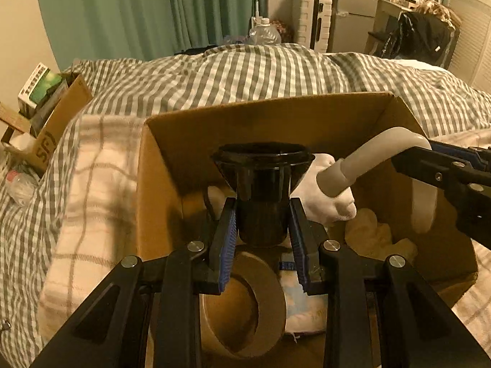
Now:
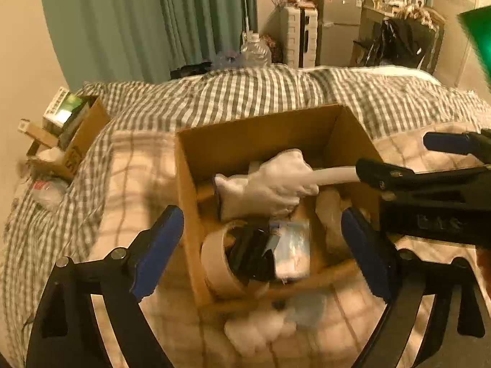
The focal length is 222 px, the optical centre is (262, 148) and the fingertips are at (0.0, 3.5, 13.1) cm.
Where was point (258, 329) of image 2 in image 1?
out of view
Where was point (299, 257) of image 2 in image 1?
[319, 307]
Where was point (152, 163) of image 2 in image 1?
[124, 159]
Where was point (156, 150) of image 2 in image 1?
[131, 142]
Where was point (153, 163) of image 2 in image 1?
[126, 160]
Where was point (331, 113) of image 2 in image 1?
[376, 103]
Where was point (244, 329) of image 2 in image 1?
out of view
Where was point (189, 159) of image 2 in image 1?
[169, 157]
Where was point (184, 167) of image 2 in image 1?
[159, 168]
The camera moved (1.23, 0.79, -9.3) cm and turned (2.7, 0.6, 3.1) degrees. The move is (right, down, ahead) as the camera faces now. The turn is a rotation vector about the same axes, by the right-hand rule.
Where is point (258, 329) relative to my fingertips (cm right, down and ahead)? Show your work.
Match in image 1: out of view, so can't triangulate
Estimated depth ≈ 17.2 cm
Right of the camera ≈ -0.4 cm
Down from the camera ≈ 18.8 cm
Offset = (right, down, depth) - fingertips = (-0.4, 18.8, 17.2) - (0.0, 3.5, 13.1) = (-0.4, 15.3, 4.1) cm
Between the fingers? no
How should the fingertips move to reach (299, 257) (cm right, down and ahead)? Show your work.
Match in image 1: (319, 307)
Lens distortion: too large to triangulate
Estimated depth ≈ 23.2 cm
Right of the camera ≈ 4.3 cm
Down from the camera ≈ 12.7 cm
Offset = (right, down, depth) - fingertips = (4.3, 12.7, 23.2) - (0.0, 3.5, 13.1) = (4.3, 9.2, 10.1) cm
Between the fingers? no
